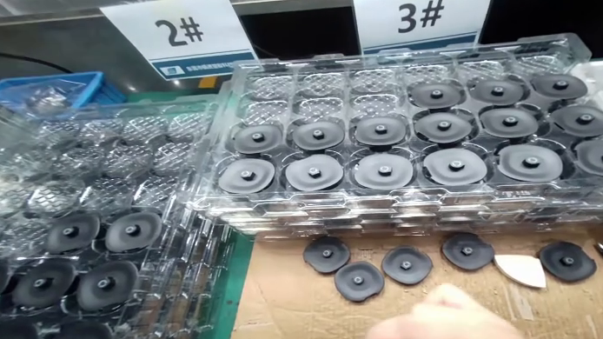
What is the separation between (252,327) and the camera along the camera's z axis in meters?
0.314

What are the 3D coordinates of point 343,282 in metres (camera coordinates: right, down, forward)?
(0.053, 0.192, 0.315)

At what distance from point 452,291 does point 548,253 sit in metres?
0.272

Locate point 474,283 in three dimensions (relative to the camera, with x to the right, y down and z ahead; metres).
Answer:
(0.219, 0.190, 0.280)

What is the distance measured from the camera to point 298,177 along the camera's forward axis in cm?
30.0

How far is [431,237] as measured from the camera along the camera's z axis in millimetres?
338

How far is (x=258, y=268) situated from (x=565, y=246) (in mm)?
419

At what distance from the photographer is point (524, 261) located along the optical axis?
27.3 centimetres

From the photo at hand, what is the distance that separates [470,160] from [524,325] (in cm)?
26.8

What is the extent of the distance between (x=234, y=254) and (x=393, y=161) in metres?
0.292

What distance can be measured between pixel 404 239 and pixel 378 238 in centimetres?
3.8

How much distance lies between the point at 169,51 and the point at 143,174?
1.174 ft

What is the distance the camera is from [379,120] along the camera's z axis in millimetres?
332

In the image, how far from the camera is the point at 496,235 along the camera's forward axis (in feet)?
1.046

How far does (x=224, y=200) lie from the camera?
34.2 cm

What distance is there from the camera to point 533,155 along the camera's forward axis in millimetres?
242

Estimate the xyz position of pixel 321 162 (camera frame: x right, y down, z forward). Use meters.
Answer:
(0.025, -0.008, 0.308)

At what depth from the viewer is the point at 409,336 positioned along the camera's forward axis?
0.097 m
